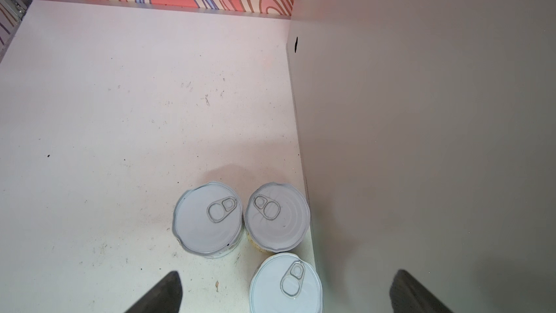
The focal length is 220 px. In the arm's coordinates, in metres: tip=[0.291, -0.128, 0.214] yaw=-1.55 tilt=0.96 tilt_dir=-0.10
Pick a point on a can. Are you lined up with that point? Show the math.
Can: at (207, 211)
Where the gripper would land if it went straight down: (259, 285)
Error right in the image ~ -0.059 m
Error up in the image ~ 0.066 m
Image right, in the arm's axes = (cos(yaw), sin(yaw)) = (cos(-1.55), sin(-1.55)) = (0.021, -1.000)
Image up, in the arm's axes = (-sin(yaw), cos(yaw)) = (1.000, 0.021)
Move = error right * image right + error up * image up = -0.059 * (0.021, -1.000) + 0.066 * (1.000, 0.021) = (0.065, 0.060) m
Goal = tip + move = (0.291, -0.128) + (0.065, 0.060) = (0.356, -0.068) m
Distance to move = sqrt(0.065**2 + 0.060**2) = 0.088 m
Lined up (within 0.02 m)? 0.088 >= 0.02, so no
